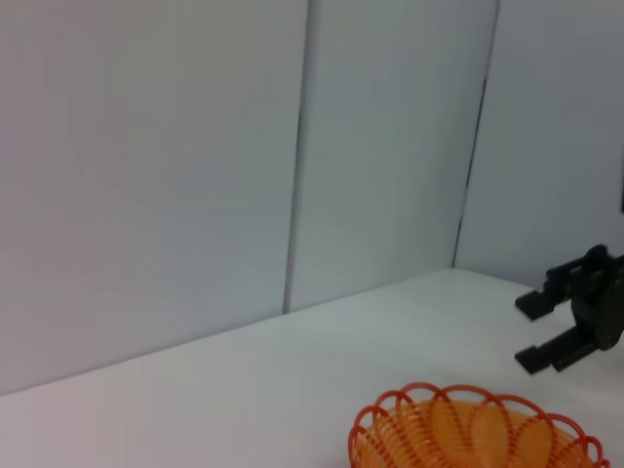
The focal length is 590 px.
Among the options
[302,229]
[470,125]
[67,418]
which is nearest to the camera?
[67,418]

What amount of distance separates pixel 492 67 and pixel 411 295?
361mm

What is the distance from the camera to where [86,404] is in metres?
0.420

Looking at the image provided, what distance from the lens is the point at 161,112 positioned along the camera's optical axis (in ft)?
1.480

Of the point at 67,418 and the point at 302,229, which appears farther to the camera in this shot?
the point at 302,229

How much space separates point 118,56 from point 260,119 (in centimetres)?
14.9

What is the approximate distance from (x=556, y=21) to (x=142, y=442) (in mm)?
741

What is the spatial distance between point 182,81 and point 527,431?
1.145ft

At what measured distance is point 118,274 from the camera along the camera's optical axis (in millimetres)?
461

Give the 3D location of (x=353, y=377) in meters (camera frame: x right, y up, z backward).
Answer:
(0.041, -0.120, -0.507)

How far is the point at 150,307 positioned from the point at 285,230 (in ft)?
0.538

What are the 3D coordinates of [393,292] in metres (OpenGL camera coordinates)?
(0.113, -0.072, -0.764)

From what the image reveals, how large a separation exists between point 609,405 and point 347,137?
35.4 cm

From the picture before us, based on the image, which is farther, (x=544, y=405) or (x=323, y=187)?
(x=323, y=187)

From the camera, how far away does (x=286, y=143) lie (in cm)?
56.5

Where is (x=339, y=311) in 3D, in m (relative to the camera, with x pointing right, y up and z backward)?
(0.039, -0.085, -0.671)

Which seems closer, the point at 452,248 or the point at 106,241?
the point at 106,241

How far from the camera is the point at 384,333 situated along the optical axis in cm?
61.8

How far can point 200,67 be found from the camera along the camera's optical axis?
1.534 ft

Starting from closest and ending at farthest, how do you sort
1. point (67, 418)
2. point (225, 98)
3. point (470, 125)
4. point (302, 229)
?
point (67, 418) < point (225, 98) < point (302, 229) < point (470, 125)

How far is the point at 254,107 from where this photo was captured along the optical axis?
1.716ft

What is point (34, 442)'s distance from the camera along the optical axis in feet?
1.215

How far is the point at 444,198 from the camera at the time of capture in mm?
857
